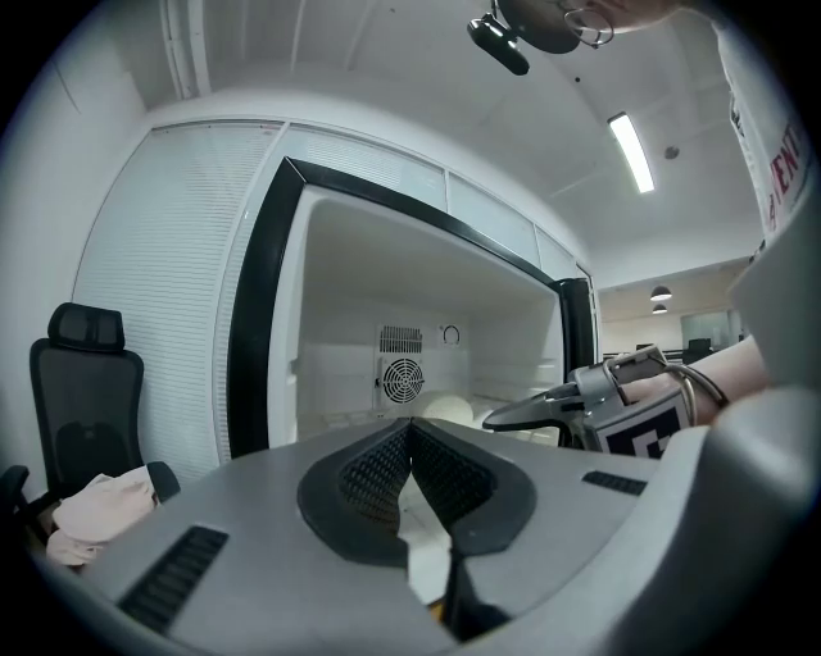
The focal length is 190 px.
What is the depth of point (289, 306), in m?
0.09
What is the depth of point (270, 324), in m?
0.09
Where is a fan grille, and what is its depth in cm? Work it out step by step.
Position in the image: (400, 381)
Endpoints: (403, 359), (403, 402)
Span in the image = 402 - 359 = 43 px
Actual span ~ 8.0 cm
Depth = focal length * actual span / span in the image = 190 * 8.0 / 43 = 35.3 cm
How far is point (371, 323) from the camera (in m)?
0.33
